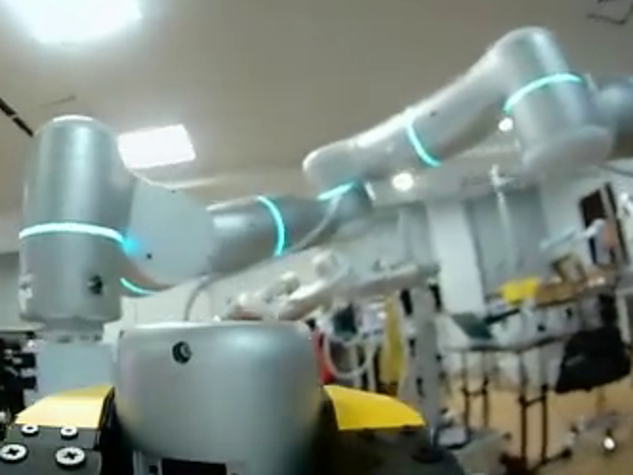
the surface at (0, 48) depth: 1.580m.
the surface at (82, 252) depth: 0.291m.
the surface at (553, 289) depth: 3.673m.
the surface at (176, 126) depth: 2.945m.
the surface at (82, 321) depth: 0.285m.
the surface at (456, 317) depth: 2.399m.
